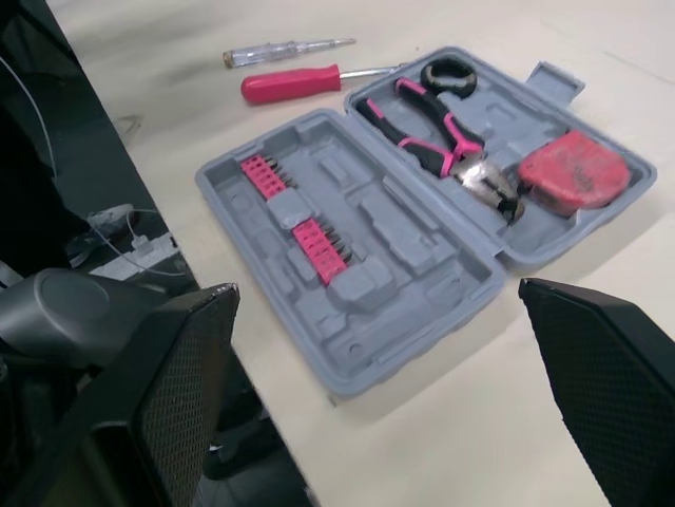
larger camera distance the spot at pixel (x=647, y=174) or the spot at pixel (x=339, y=446): the spot at pixel (x=647, y=174)
the spot at pixel (x=149, y=71) depth value: 440mm
depth excess of the spot at pixel (x=167, y=187) over the spot at pixel (x=583, y=169): 66mm
the spot at pixel (x=135, y=164) distance from viewpoint: 355mm
the spot at pixel (x=283, y=210) distance from viewpoint: 281mm
